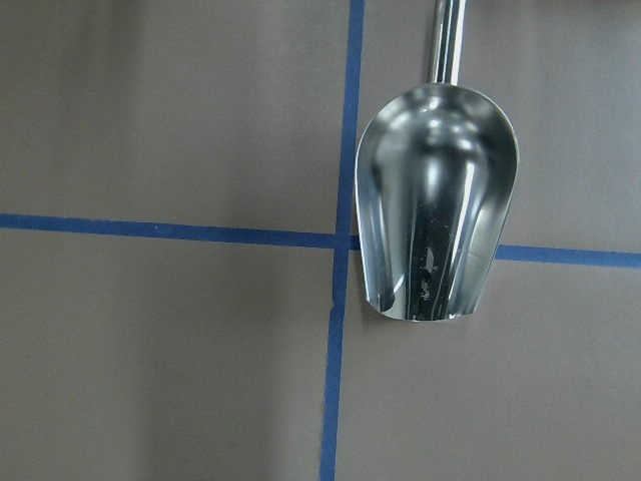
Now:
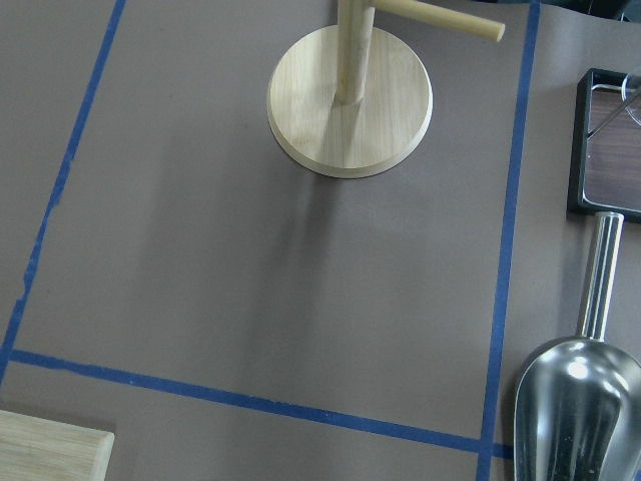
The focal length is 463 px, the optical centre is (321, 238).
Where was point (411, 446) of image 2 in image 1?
[256, 250]
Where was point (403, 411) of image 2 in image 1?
[244, 213]
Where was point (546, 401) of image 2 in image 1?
[397, 172]
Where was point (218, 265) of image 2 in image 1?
[9, 71]
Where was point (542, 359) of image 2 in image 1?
[382, 116]
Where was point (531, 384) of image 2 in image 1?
[374, 150]
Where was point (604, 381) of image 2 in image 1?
[458, 135]
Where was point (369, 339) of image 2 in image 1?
[199, 137]
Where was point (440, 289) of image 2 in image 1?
[279, 69]
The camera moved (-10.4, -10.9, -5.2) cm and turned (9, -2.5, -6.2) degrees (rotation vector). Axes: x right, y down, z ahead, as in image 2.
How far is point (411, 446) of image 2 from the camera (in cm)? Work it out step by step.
In image 1: (256, 250)
Lens distortion: small
Corrected for the turn = (256, 250) rotated by (-9, 2.5, 6.2) degrees = (271, 317)
Disparity in x = 271 − 411 = -140 px
Pixels from centre = 271 − 321 = -50 px
Depth = (focal length × move right − pixels from centre × move ahead) / disparity = (463 × (-10.4) − (-50) × (-5.2)) / (-140) = (-4815.2 − 260) / (-140) = -5075.2 / (-140) = 36.3 cm
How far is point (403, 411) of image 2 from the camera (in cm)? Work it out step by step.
In image 1: (244, 213)
Lens distortion: small
Corrected for the turn = (244, 213) rotated by (-9, 2.5, 6.2) degrees = (264, 279)
Disparity in x = 264 − 403 = -139 px
Pixels from centre = 264 − 321 = -57 px
Depth = (focal length × move right − pixels from centre × move ahead) / disparity = (463 × (-10.4) − (-57) × (-5.2)) / (-139) = (-4815.2 − 296.4) / (-139) = -5111.6 / (-139) = 36.8 cm
